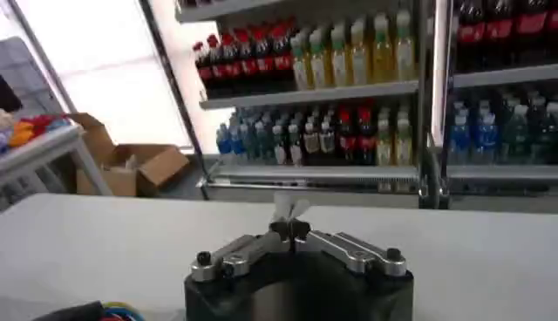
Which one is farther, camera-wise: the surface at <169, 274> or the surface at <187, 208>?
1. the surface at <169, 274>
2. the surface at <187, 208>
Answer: 2. the surface at <187, 208>
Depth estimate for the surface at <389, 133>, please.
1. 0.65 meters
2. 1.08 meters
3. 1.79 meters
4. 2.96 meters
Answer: 2. 1.08 meters
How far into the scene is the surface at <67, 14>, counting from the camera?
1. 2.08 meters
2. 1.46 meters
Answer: 1. 2.08 meters
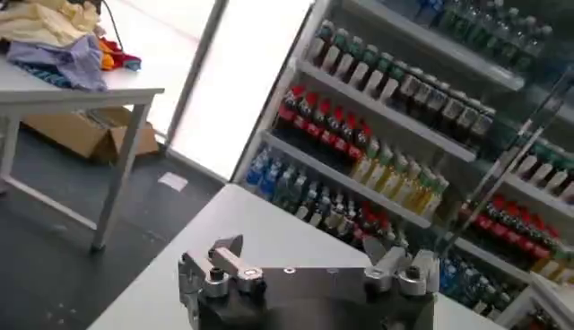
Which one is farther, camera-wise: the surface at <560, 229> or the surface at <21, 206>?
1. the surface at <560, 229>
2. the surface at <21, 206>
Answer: 1. the surface at <560, 229>
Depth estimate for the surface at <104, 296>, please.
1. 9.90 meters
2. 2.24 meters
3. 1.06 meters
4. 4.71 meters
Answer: 3. 1.06 meters
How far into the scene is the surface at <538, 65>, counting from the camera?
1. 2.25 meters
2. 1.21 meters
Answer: 2. 1.21 meters
